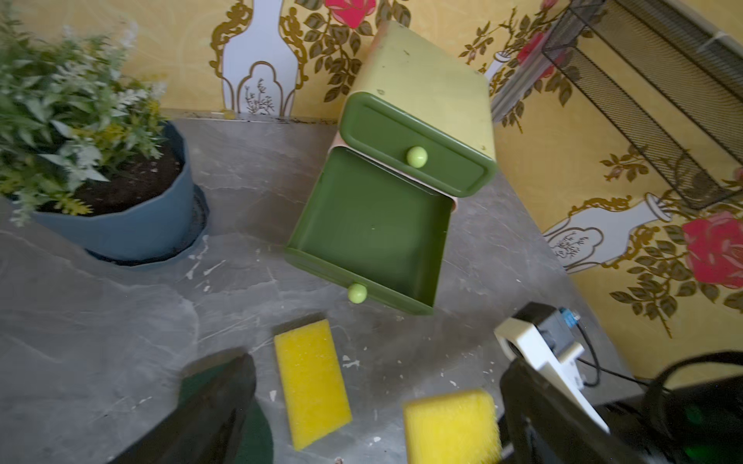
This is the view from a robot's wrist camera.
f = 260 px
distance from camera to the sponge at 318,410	0.300 m.
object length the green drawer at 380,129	0.194 m.
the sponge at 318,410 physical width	0.068 m.
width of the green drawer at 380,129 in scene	0.065 m.
